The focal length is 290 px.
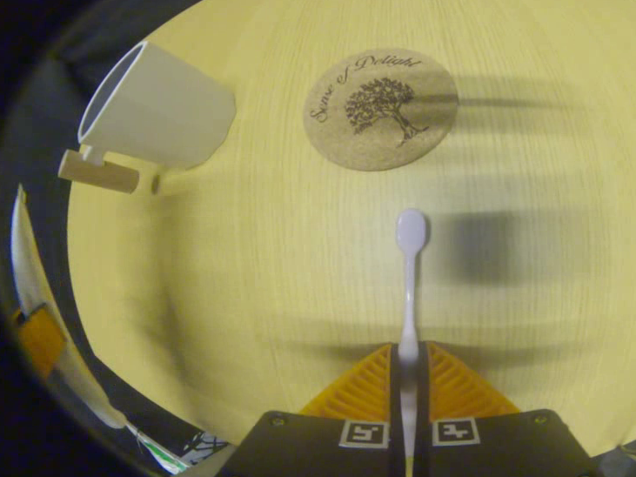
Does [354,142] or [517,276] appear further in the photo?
[354,142]

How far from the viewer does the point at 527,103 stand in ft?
0.361

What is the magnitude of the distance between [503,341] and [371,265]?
0.083 m

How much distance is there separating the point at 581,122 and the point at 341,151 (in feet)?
0.460

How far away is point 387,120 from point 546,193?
0.095m

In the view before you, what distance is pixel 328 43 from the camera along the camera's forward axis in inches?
6.69

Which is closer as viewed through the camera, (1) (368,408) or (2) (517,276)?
(1) (368,408)

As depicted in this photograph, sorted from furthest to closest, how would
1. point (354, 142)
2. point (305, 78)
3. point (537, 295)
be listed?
1. point (305, 78)
2. point (354, 142)
3. point (537, 295)

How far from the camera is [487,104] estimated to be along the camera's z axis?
12.1 cm

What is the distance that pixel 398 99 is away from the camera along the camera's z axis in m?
0.141

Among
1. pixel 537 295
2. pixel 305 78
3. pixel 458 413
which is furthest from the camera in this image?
pixel 305 78

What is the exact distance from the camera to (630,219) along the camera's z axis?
0.264 ft

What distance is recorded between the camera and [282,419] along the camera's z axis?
74mm

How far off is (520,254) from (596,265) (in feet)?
0.146

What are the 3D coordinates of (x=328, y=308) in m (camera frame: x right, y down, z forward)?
(0.005, 0.044, 0.156)

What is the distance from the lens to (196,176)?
0.697 ft

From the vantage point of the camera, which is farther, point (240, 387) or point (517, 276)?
point (240, 387)

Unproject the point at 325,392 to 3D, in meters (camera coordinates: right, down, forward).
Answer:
(-0.001, 0.067, 0.097)

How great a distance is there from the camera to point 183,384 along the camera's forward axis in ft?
0.749

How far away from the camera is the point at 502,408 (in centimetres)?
6.6

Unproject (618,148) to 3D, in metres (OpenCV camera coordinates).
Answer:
(0.156, -0.062, 0.083)

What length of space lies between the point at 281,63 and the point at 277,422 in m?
0.245

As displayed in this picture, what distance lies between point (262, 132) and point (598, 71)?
233 mm
